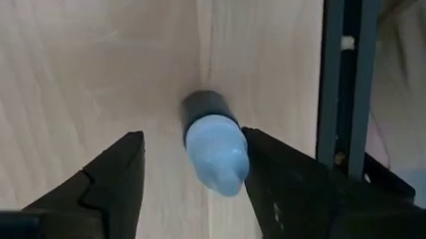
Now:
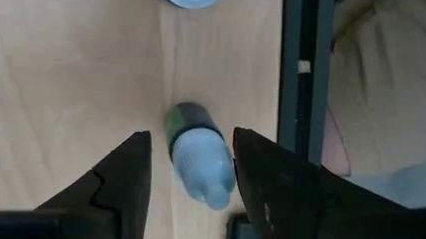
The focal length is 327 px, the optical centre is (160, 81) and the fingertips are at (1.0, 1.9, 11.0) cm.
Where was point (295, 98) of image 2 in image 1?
[338, 77]
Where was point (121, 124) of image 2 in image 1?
[152, 103]
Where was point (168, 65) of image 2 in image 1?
[204, 42]
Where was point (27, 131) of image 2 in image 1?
[63, 109]
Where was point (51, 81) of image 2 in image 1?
[85, 60]
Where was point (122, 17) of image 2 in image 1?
out of view
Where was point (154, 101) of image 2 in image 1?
[187, 80]
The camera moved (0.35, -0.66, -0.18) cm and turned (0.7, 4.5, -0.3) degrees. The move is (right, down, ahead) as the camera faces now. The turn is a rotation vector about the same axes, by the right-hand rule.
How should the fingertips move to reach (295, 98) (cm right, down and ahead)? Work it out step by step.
Same point in image 1: (338, 77)
Lens distortion: small, but the parallax is too slight for a reliable depth
Depth ≈ 12.4 cm
Right of the camera = (x - centre x) × depth / focal length = (295 - 160) × 12.4 / 327 = 5.1 cm
Down from the camera = (y - centre y) × depth / focal length = (98 - 81) × 12.4 / 327 = 0.6 cm
Offset = (right, down, depth) - fingertips = (5.1, 0.6, 12.4) - (1.0, 1.9, 11.0) = (4.1, -1.3, 1.4) cm
Between the fingers? no
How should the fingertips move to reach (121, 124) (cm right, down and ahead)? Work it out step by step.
Same point in image 1: (152, 103)
Lens distortion: small
Corrected for the turn = (152, 103) rotated by (-0.7, -4.5, 0.3) degrees = (126, 107)
Shift in y = 107 - 124 = -17 px
Pixels from centre = 107 - 81 = 26 px
Depth = (focal length × move down - pixels from centre × move ahead) / shift = (327 × (-0.66) - 26 × (-0.18)) / (-17) = (-215.82 - (-4.68)) / (-17) = -211.14 / (-17) = 12.4 cm
Right of the camera = (x - centre x) × depth / focal length = (121 - 160) × 12.4 / 327 = -1.5 cm
Down from the camera = (y - centre y) × depth / focal length = (124 - 81) × 12.4 / 327 = 1.6 cm
Offset = (right, down, depth) - fingertips = (-1.5, 1.6, 12.4) - (1.0, 1.9, 11.0) = (-2.5, -0.3, 1.4) cm
Between the fingers? maybe
